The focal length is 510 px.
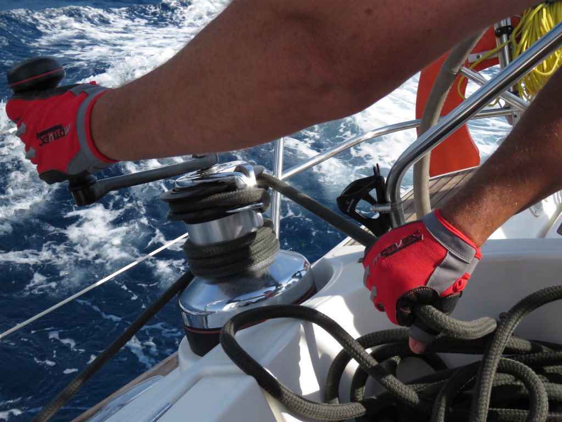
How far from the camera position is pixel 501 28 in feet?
7.07

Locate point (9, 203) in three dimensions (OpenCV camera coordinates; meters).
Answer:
(-2.80, -0.08, 5.24)

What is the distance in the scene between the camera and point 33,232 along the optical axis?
5.03m

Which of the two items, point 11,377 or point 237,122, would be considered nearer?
point 237,122

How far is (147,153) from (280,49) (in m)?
0.21

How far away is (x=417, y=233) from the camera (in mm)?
730

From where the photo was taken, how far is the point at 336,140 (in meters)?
6.73

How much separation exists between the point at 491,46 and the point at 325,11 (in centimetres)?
218

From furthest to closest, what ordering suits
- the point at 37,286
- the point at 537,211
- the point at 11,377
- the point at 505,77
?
the point at 37,286 → the point at 11,377 → the point at 537,211 → the point at 505,77

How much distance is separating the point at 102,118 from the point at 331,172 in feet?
17.8

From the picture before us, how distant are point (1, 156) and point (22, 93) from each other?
18.6 ft

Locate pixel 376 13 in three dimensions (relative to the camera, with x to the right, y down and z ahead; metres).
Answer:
(0.08, -0.17, 0.43)

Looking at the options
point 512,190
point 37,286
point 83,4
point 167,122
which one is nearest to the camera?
point 167,122

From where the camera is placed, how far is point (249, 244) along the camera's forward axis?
901mm

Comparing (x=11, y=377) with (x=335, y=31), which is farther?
(x=11, y=377)

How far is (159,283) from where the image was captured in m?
4.45

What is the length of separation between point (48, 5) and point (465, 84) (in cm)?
920

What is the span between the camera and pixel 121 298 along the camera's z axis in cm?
432

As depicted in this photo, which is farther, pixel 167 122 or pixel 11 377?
pixel 11 377

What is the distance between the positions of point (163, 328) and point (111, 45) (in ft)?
19.6

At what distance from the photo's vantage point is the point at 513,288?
3.04 feet

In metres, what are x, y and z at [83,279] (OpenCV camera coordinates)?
(-1.77, 0.62, 4.55)

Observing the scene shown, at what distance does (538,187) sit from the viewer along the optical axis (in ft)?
2.31
